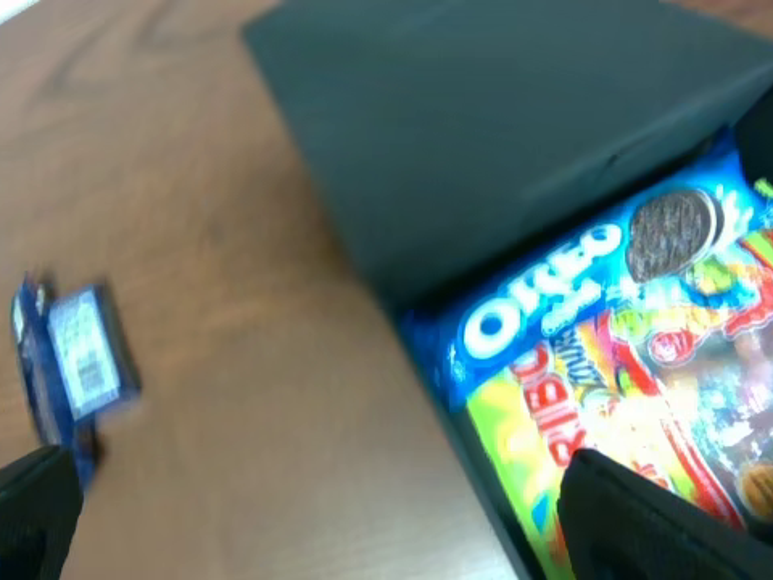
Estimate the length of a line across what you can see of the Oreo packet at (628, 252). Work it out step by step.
Physical size: about 16.5 cm
Endpoints: (425, 369), (747, 184)
Apparent size = sqrt((747 - 425)^2 + (369 - 184)^2) = 371 px
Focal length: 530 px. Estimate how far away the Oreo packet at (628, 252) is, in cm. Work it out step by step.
Depth = focal length * physical size / apparent size = 530 * 16.5 / 371 = 23.6 cm
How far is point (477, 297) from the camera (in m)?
0.26
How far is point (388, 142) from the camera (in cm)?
28.6
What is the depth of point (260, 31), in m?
0.38
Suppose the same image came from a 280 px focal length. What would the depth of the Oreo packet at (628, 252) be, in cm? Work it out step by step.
Depth = focal length * physical size / apparent size = 280 * 16.5 / 371 = 12.5 cm
